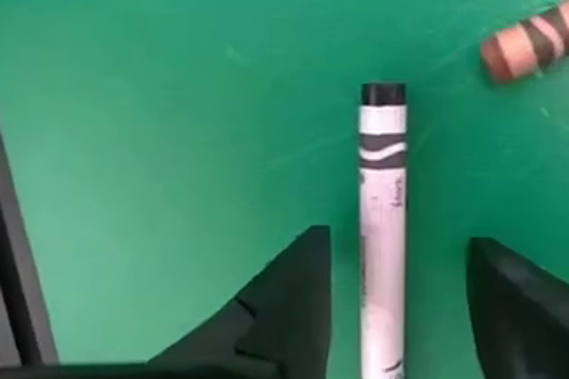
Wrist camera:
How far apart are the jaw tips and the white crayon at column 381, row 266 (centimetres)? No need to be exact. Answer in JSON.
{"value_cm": 2}
